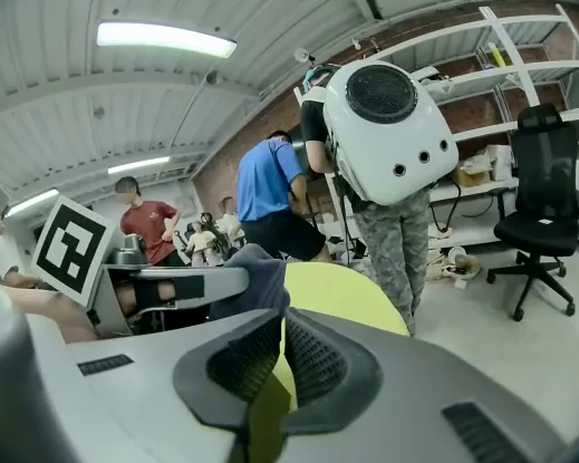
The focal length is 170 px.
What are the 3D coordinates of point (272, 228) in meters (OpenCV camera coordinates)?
(-0.095, -0.019, 0.969)

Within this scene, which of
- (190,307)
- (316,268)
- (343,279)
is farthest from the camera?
(316,268)

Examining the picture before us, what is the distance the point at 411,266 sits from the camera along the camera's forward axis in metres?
0.791

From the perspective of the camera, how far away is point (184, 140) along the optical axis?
3299 millimetres

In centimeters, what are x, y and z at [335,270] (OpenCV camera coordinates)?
(12.5, 10.7, 45.3)

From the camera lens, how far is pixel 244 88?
2.306 metres

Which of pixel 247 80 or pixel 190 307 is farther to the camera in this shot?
pixel 247 80

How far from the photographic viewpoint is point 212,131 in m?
3.457

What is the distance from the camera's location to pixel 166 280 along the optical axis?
0.395ft

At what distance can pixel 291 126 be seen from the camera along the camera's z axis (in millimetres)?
2478

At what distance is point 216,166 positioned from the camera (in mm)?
4084

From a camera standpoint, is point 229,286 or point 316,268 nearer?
point 229,286

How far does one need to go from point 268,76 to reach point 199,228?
3196 millimetres

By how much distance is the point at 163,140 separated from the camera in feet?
9.390

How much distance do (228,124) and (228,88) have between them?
4.528 feet

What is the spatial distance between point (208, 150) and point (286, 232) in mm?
4253

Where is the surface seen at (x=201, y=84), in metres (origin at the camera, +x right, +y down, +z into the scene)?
(-1.144, -1.936, 1.645)

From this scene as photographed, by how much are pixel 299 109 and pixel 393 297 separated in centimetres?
272.5

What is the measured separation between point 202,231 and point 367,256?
3191mm

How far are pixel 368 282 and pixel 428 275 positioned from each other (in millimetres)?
1282

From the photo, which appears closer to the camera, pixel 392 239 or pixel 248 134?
pixel 392 239

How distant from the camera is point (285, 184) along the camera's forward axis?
98.0 cm

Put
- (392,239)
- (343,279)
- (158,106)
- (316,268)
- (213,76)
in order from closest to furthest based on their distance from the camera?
1. (343,279)
2. (316,268)
3. (392,239)
4. (213,76)
5. (158,106)
